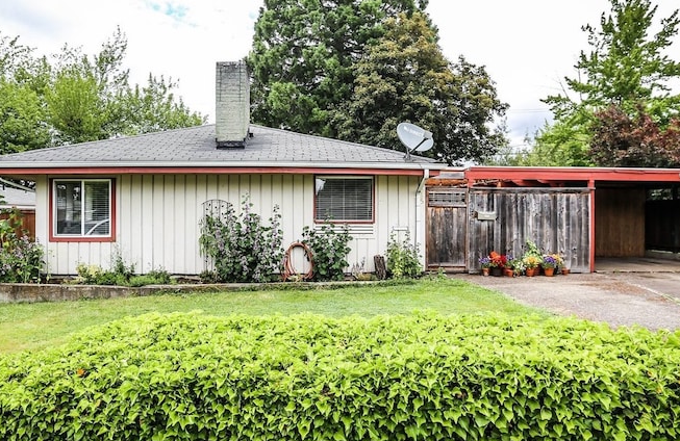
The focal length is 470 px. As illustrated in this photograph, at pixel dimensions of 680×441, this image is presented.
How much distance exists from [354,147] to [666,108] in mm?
19342

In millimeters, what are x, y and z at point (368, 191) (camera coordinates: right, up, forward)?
(565, 594, 10035)

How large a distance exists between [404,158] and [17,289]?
7.79m

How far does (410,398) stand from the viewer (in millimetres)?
2309

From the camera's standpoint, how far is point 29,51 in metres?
25.8

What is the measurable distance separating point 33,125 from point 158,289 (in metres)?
18.0

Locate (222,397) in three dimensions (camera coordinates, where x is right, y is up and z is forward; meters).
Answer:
(-0.59, -0.88, 2.31)

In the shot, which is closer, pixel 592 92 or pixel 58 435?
pixel 58 435

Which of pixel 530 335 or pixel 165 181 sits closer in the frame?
pixel 530 335

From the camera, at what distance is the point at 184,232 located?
9631mm

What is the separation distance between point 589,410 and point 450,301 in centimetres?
519

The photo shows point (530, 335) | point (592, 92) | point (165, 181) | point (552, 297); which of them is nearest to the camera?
point (530, 335)

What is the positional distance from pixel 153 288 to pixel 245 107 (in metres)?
4.72

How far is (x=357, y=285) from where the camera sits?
9.17m

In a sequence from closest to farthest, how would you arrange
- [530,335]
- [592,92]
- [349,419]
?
1. [349,419]
2. [530,335]
3. [592,92]

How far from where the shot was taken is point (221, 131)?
35.1 feet

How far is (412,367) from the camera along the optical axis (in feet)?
7.81

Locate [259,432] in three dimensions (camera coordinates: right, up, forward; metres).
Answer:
(-0.39, -1.03, 2.26)

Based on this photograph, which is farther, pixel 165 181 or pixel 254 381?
pixel 165 181

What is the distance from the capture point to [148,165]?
9061mm

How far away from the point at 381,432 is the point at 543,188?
10369 mm

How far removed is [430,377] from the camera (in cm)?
235

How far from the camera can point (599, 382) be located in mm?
2370
